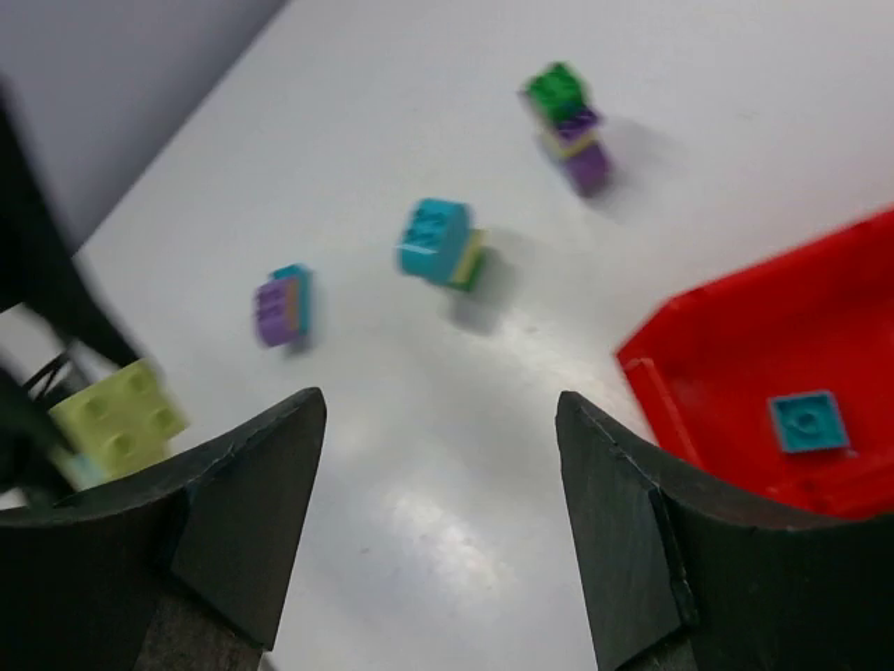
Question: If the small teal brick located at (433,243) should be pushed toward the purple brick located at (588,168), do the fingers go on its right or left side in the camera image?
Answer: Left.

Question: Looking at this photo, which side of the purple brick located at (588,168) holds the small teal brick located at (433,243), left or right?
Answer: Left.

